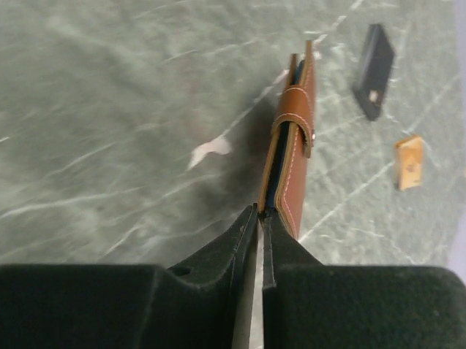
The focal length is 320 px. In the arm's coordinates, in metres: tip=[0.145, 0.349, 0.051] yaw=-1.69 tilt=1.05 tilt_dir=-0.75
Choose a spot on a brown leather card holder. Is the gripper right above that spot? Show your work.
Brown leather card holder: at (283, 188)
Going straight down, the gripper lands at: (200, 200)
Gap right in the image ≈ 0.000 m
Gap up in the image ≈ 0.013 m
Image right, in the arm's axes = (cos(yaw), sin(yaw)) = (cos(-1.69), sin(-1.69)) = (-0.119, -0.993)
Image up, in the arm's axes = (-sin(yaw), cos(yaw)) = (0.993, -0.119)
Move = gap right × image right + gap up × image up = 0.000 × (-0.119, -0.993) + 0.013 × (0.993, -0.119) = (0.013, -0.002) m
New position = tip + move = (0.145, 0.349) + (0.013, -0.002) = (0.158, 0.347) m
Distance to move = √(0.013² + (-0.002)²) = 0.013 m
Lined up (within 0.02 m)? 0.013 < 0.02, so yes
